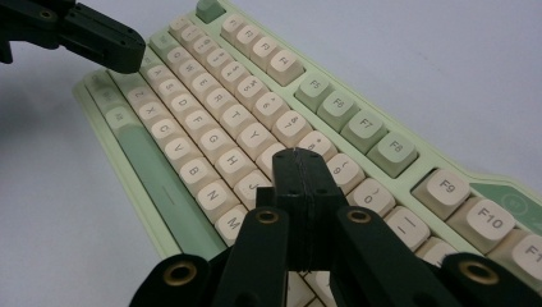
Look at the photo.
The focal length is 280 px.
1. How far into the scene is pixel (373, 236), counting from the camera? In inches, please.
2.5 inches
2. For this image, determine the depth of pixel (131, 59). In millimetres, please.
163 millimetres
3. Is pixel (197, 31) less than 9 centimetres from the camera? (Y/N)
N
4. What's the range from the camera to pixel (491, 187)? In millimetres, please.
126 millimetres
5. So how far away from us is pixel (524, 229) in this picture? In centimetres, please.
11.5 centimetres
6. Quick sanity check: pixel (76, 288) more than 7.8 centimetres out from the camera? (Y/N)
Y
